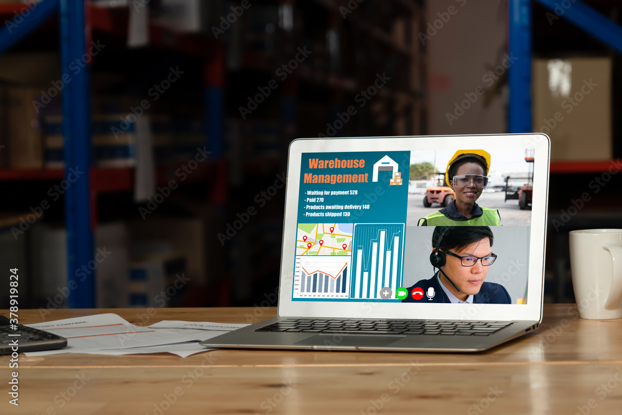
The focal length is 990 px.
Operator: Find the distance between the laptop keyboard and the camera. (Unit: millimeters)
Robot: 1106 millimeters
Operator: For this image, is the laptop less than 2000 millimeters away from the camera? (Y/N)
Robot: Y
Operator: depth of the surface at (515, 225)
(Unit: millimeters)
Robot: 1137 millimeters
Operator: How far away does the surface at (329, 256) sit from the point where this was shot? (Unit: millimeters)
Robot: 1181 millimeters
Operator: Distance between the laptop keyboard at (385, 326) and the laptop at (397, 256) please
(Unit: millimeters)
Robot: 94 millimeters
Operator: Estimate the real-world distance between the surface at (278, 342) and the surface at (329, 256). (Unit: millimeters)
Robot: 161 millimeters
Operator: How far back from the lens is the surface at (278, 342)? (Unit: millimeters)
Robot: 1057 millimeters
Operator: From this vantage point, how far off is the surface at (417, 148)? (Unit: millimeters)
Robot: 1189 millimeters
